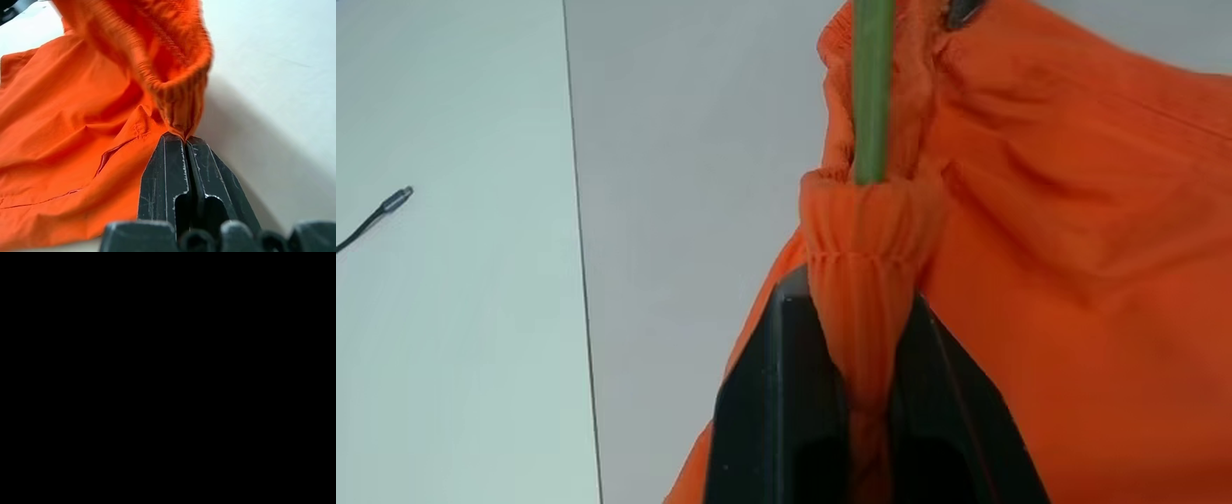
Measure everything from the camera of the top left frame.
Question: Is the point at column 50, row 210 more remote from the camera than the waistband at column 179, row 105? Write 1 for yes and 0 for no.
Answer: 1

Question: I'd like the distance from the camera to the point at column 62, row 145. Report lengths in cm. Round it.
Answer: 16 cm

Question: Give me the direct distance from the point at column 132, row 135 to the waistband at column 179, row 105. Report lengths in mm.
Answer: 61 mm

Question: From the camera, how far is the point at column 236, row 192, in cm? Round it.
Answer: 6 cm

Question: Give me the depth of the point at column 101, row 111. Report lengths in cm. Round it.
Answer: 17 cm

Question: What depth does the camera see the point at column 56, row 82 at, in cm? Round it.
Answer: 23 cm

